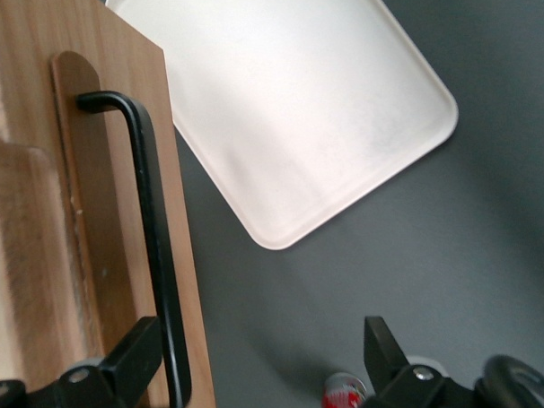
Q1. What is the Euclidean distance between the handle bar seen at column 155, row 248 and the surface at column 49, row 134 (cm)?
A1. About 6.6 cm.

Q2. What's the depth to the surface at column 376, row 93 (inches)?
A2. It's 15.3 in away.

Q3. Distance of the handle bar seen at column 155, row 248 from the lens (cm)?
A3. Its depth is about 16.1 cm.

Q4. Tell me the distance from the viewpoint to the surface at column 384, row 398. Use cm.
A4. Around 8.0 cm.

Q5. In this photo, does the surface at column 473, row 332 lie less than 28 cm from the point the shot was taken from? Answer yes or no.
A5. no

